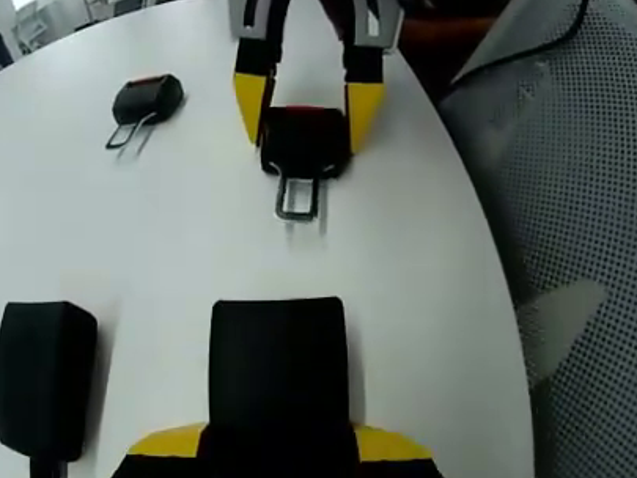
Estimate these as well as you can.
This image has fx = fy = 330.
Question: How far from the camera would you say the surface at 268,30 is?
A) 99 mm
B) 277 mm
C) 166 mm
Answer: C) 166 mm

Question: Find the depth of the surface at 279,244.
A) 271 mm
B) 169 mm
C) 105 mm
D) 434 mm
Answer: B) 169 mm

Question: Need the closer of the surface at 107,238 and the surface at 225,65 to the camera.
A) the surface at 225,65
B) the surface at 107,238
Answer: B) the surface at 107,238

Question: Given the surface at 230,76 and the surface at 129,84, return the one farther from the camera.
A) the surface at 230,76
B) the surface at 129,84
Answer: A) the surface at 230,76

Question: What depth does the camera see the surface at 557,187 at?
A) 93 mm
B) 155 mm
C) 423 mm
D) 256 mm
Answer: B) 155 mm

